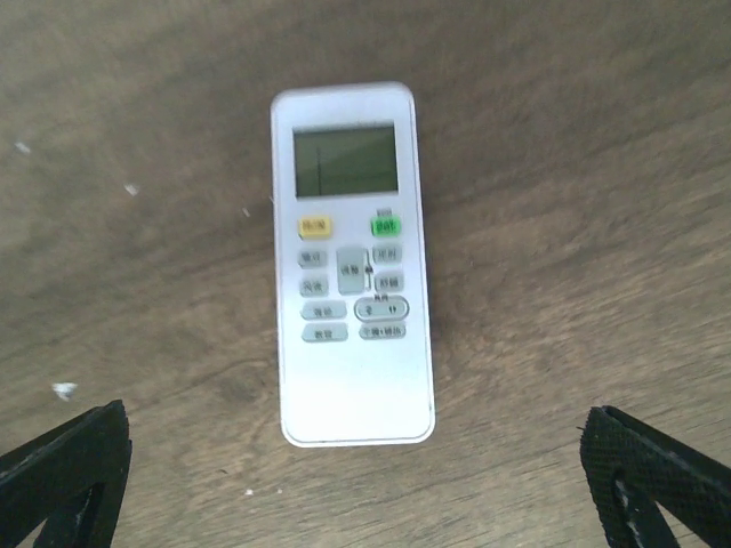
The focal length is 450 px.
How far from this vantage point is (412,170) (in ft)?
0.54

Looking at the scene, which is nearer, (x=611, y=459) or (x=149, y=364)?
(x=611, y=459)

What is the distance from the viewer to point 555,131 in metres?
0.18

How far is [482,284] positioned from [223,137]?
0.406ft

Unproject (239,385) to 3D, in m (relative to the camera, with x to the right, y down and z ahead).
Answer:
(-0.049, 0.044, 0.177)

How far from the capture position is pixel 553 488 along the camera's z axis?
0.17 m

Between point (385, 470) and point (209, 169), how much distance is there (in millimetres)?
141

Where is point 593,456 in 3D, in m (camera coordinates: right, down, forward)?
(0.043, 0.034, 0.082)

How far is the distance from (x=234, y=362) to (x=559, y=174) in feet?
0.49

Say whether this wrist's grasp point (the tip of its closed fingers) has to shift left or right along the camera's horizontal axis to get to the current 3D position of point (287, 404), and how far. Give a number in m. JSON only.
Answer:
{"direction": "left", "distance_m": 0.029}

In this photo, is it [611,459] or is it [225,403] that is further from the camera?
[225,403]

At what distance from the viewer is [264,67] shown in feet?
0.63

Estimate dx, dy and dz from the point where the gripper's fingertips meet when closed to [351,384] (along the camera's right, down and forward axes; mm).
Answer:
(-6, 4, 61)

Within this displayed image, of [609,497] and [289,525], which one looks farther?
[289,525]

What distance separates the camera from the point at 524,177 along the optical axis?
179 mm

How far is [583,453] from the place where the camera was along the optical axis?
0.09m

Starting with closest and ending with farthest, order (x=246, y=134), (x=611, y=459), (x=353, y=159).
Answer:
1. (x=611, y=459)
2. (x=353, y=159)
3. (x=246, y=134)

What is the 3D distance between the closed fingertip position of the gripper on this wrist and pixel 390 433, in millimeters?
64

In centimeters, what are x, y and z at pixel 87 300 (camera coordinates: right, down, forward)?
(-11.5, 1.1, 18.4)

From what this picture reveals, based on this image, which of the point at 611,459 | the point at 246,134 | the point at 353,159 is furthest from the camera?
the point at 246,134

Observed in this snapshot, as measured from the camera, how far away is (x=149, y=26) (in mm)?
196

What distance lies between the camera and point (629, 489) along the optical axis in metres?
0.07

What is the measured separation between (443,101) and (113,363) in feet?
0.57

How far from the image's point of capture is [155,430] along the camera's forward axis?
0.579 feet

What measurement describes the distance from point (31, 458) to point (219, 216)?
128 millimetres

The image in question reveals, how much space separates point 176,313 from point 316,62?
0.397 feet

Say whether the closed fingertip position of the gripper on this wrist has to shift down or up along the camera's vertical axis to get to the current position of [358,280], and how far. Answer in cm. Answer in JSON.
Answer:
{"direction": "up", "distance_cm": 3.2}
